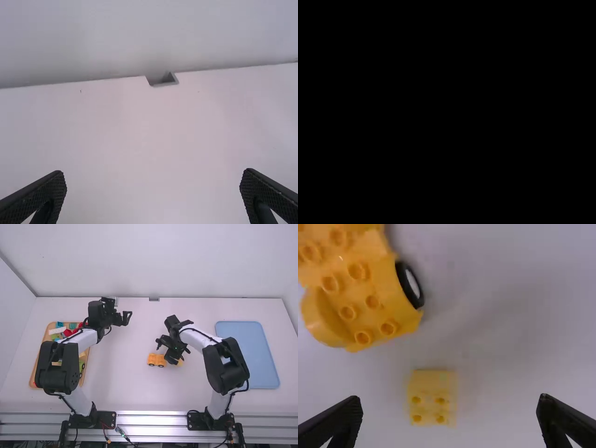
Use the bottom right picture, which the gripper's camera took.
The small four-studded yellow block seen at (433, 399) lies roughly 2.4 cm from the fingertips.
